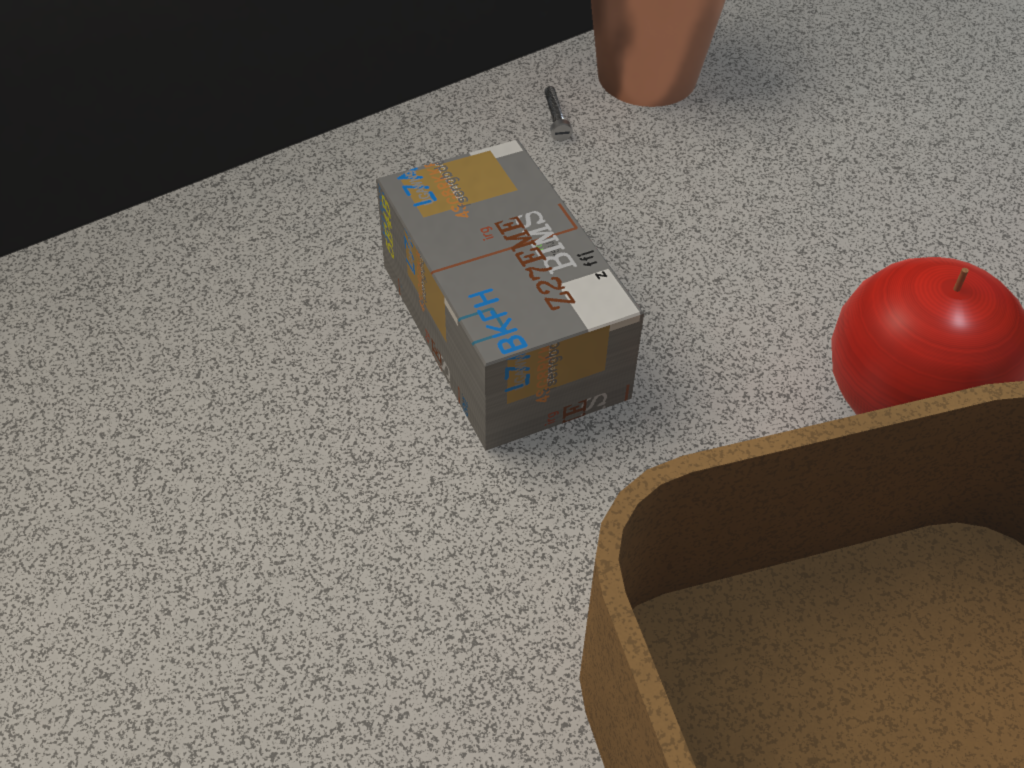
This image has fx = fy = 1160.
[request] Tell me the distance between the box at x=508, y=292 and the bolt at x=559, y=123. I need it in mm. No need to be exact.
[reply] About 171 millimetres apart.
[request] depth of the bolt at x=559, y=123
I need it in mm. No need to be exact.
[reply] The depth is 595 millimetres.
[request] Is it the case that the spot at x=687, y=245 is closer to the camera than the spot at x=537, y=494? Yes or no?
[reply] no
